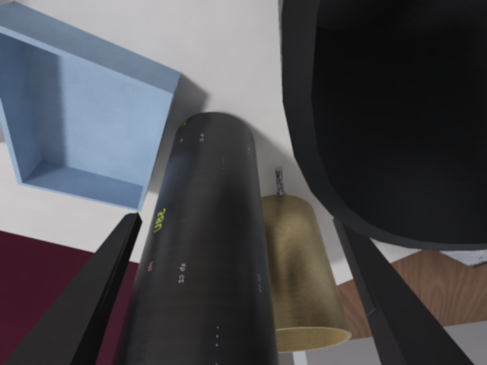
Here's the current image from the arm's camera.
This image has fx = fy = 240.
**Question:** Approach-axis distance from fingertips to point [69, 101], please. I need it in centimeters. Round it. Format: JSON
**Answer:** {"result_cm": 7}

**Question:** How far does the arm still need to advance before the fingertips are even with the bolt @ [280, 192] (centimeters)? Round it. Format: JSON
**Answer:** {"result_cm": 7}

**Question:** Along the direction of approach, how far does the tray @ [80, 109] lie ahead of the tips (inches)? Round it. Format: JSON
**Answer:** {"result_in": 3}

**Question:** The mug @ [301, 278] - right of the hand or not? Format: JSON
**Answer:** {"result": true}

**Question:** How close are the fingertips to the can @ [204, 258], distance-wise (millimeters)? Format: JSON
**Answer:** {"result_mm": 25}

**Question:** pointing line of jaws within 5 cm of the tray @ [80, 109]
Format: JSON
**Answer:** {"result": false}

